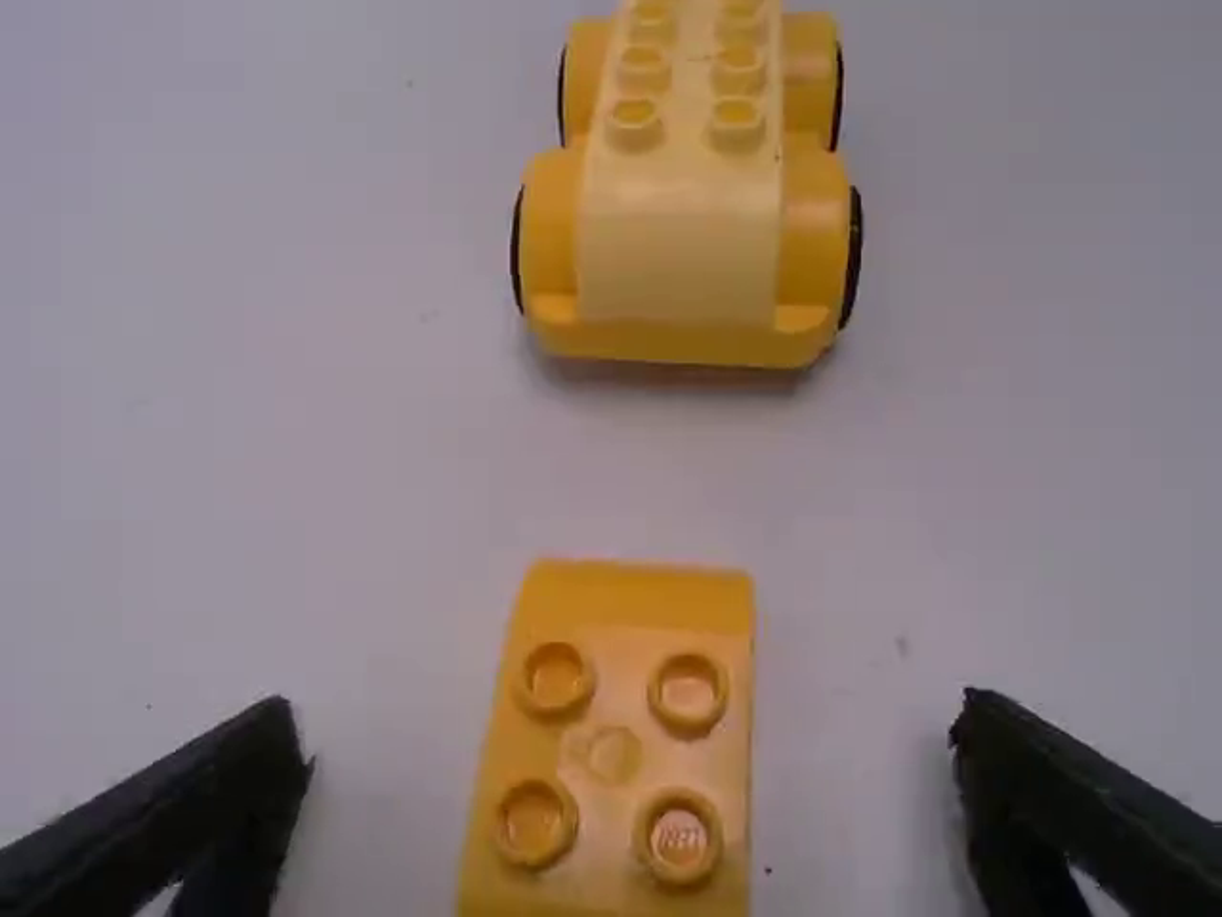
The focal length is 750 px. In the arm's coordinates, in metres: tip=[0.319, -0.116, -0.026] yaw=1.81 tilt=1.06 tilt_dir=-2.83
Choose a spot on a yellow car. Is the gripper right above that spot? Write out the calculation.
Yellow car: pixel (686, 230)
Where the gripper would land: (631, 736)
Offset right in the image ≈ 0.011 m
Offset up in the image ≈ 0.071 m
Image right, in the arm's axes = (cos(yaw), sin(yaw)) = (cos(1.81), sin(1.81)) = (-0.237, 0.972)
Image up, in the arm's axes = (-sin(yaw), cos(yaw)) = (-0.972, -0.237)
Move = offset right × image right + offset up × image up = 0.011 × (-0.237, 0.972) + 0.071 × (-0.972, -0.237) = (-0.072, -0.006) m
Target = tip + move = (0.319, -0.116) + (-0.072, -0.006) = (0.247, -0.122) m
Distance to move = √((-0.072)² + (-0.006)²) = 0.072 m
Lined up (within 0.02 m)? 0.072 ≥ 0.02, so no
